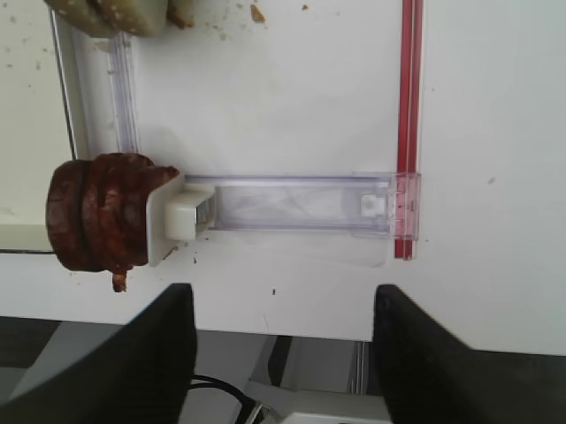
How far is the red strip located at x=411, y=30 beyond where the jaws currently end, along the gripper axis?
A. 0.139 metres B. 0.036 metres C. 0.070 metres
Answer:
A.
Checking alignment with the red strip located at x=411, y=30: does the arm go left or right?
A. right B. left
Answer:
A.
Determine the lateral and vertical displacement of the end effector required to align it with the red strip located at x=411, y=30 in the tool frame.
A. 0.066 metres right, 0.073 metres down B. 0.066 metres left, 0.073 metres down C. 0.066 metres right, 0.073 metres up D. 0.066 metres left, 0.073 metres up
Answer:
C.
